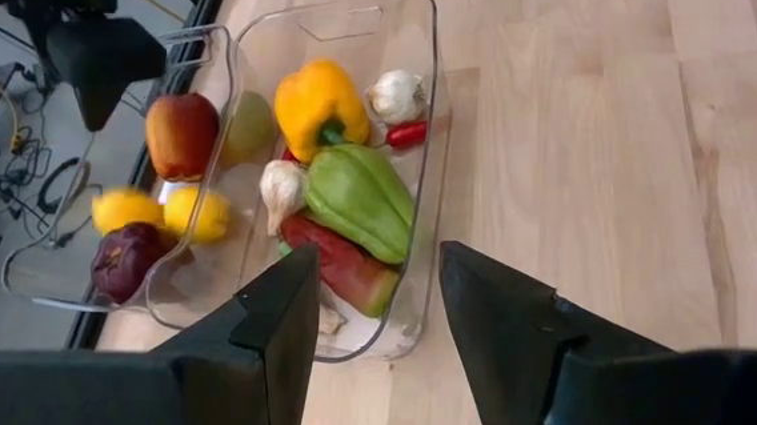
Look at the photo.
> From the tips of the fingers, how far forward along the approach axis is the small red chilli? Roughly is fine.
27 cm
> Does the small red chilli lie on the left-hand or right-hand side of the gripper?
right
